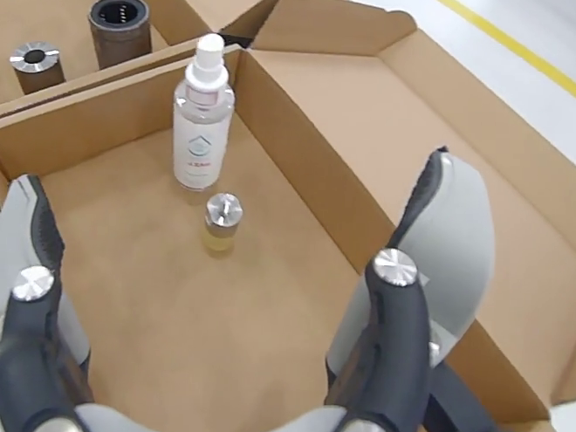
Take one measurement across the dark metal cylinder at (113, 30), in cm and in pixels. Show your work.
True span ~ 4.8 cm
Endpoints: (92, 35), (149, 23)
Apparent span = sqrt((149 - 92)**2 + (35 - 23)**2) = 58 px
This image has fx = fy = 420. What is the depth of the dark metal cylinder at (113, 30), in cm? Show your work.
Depth = focal length * true span / apparent span = 420 * 4.8 / 58 = 34.8 cm
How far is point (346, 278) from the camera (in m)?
0.322
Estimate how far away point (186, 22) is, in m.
0.397
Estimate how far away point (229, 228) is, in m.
0.288
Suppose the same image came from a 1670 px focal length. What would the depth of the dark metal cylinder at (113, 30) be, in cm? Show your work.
Depth = focal length * true span / apparent span = 1670 * 4.8 / 58 = 138.2 cm
